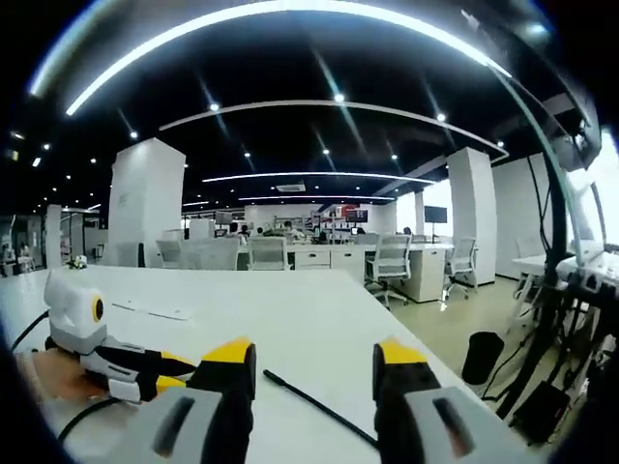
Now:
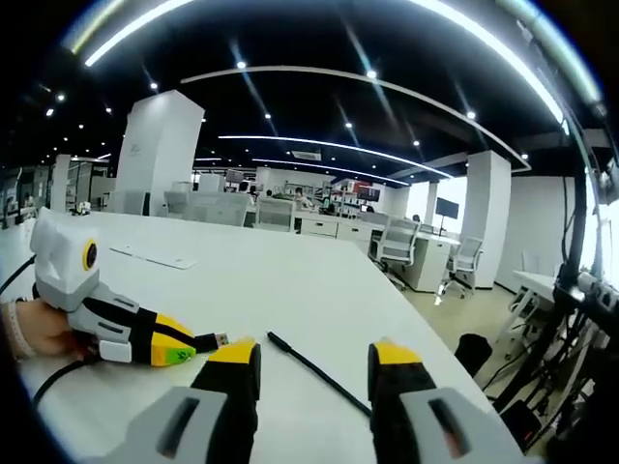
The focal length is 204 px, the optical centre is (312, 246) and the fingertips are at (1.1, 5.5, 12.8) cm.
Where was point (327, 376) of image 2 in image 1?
[322, 405]
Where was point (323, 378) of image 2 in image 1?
[318, 407]
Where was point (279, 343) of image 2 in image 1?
[273, 378]
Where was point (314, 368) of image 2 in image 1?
[309, 399]
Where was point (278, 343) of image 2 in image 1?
[273, 378]
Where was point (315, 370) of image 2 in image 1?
[310, 400]
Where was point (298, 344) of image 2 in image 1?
[293, 379]
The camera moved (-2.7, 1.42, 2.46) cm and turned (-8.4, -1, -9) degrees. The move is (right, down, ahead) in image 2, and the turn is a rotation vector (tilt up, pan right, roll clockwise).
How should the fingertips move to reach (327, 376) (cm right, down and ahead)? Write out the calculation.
In image 1: (322, 405)
Lens distortion: too large to triangulate
Estimated depth: about 16.1 cm
Right of the camera: about 1.4 cm
Down from the camera: about 12.0 cm
Offset = (right, down, depth) - fingertips = (1.4, 12.0, 16.1) - (1.1, 5.5, 12.8) = (0.3, 6.5, 3.3) cm
Between the fingers? no
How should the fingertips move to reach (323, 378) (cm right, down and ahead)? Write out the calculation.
In image 1: (318, 407)
Lens distortion: too large to triangulate
Estimated depth: about 16.1 cm
Right of the camera: about 1.1 cm
Down from the camera: about 12.3 cm
Offset = (right, down, depth) - fingertips = (1.1, 12.3, 16.1) - (1.1, 5.5, 12.8) = (0.0, 6.8, 3.3) cm
Between the fingers? no
